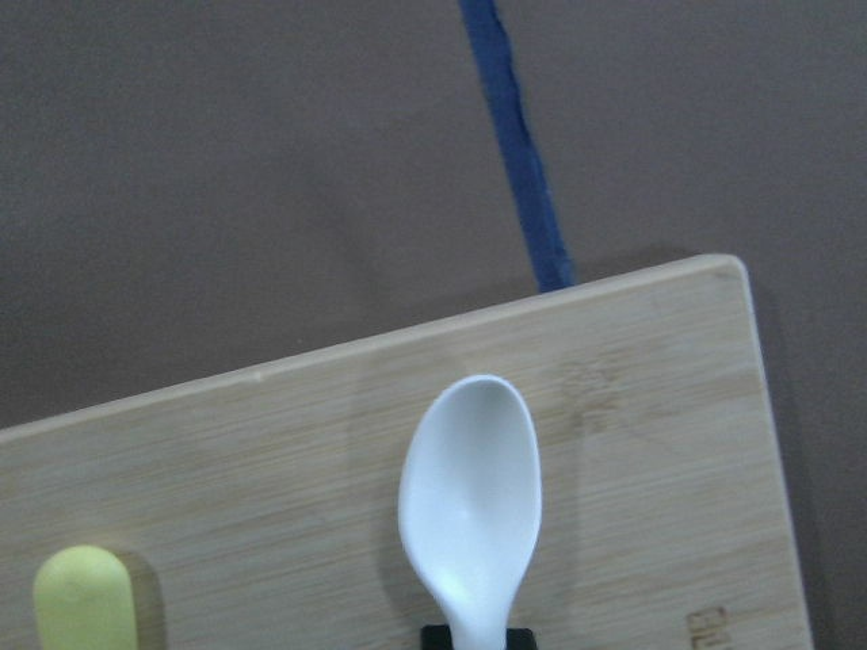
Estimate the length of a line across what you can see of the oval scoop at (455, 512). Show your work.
Real size ≈ 3.3 cm
Opposite edges: (398, 512), (541, 512)
Size in pixels = 541 - 398 = 143 px
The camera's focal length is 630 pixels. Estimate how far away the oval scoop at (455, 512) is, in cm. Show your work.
Depth = focal length · real size / size in pixels = 630 · 3.3 / 143 = 14.5 cm
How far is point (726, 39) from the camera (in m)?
0.161
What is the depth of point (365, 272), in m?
0.165
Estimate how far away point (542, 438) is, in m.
0.152
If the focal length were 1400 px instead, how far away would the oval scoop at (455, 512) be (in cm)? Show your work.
Depth = focal length · real size / size in pixels = 1400 · 3.3 / 143 = 32.3 cm
